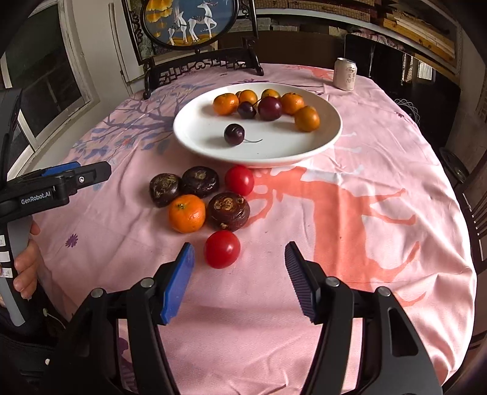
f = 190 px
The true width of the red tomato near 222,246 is 2.9cm.
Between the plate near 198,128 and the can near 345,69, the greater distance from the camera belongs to the can.
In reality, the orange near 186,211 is 3.5cm wide.
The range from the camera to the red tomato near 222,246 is 14.3cm.
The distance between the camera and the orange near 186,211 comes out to 16.4cm.
